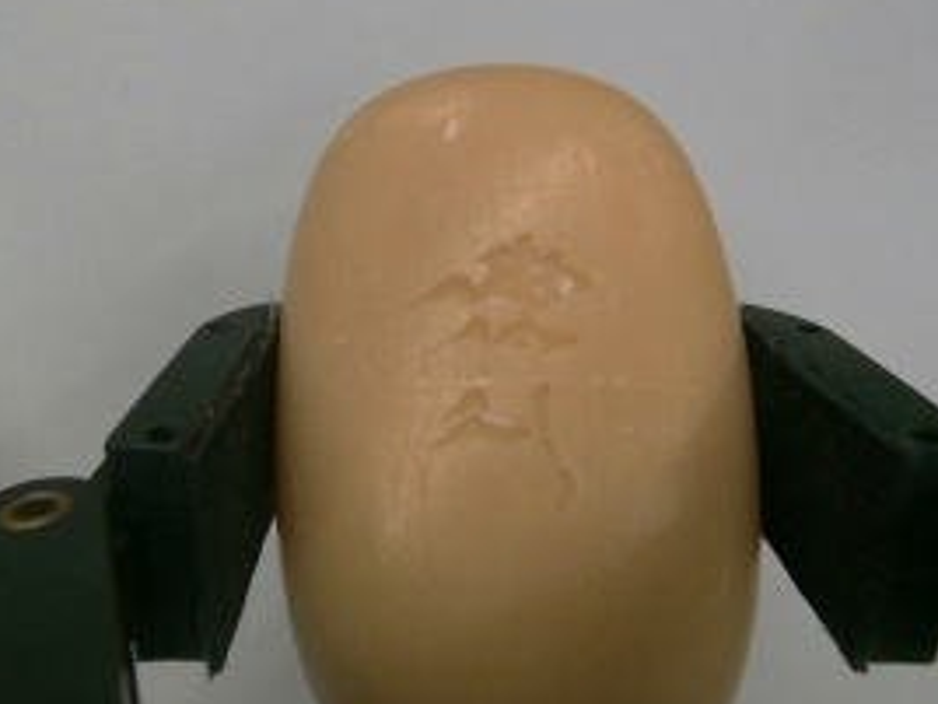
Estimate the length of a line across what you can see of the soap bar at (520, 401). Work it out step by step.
True span ≈ 5.3 cm
Opposite edges: (278, 401), (750, 401)
Span in the image = 750 - 278 = 472 px
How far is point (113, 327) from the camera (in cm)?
18.4
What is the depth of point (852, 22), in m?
0.226
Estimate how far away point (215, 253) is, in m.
0.193
